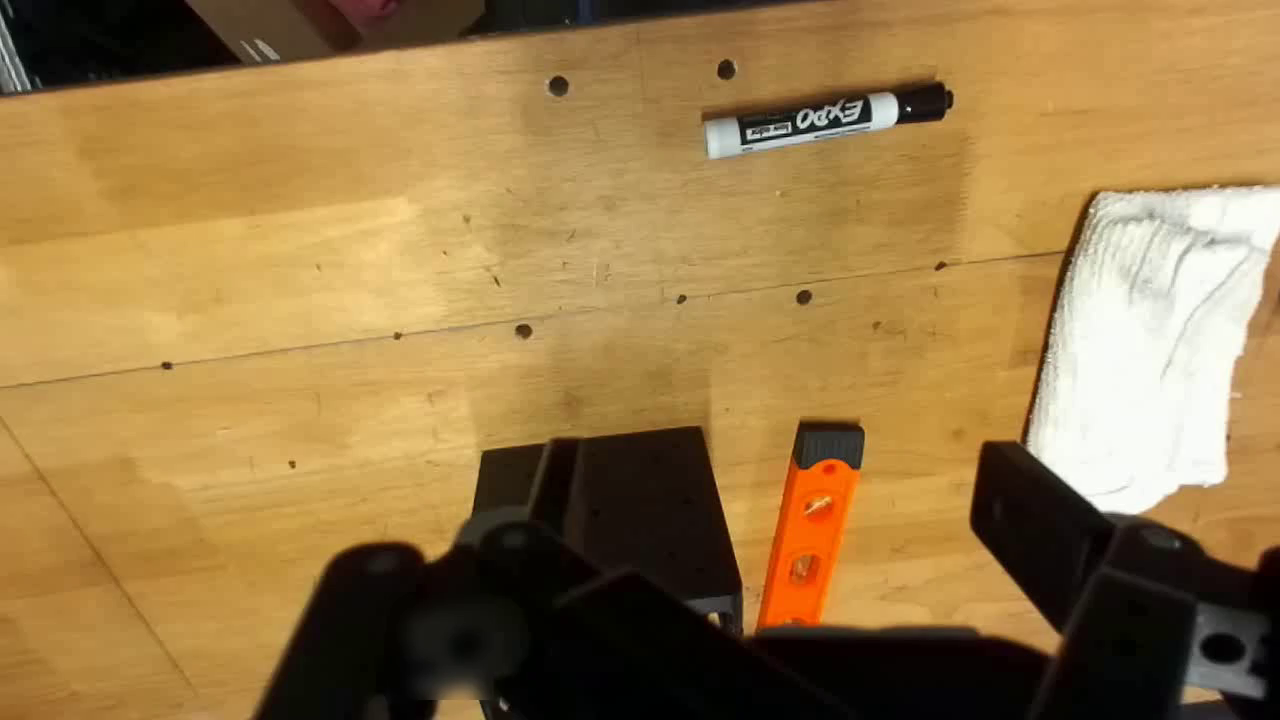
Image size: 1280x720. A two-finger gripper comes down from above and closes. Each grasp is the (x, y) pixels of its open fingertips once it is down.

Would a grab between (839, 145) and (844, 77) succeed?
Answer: Yes

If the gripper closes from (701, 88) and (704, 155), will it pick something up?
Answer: No

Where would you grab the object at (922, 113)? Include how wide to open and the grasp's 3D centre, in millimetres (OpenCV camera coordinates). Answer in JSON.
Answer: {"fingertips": [[823, 74], [824, 153]], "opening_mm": 38, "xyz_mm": [89, -123, 362]}

